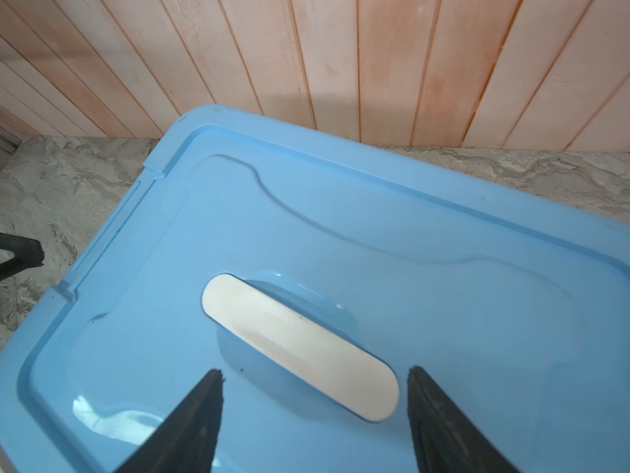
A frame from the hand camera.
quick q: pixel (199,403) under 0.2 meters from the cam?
yes
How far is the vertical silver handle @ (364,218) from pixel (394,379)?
I don't see a vertical silver handle.
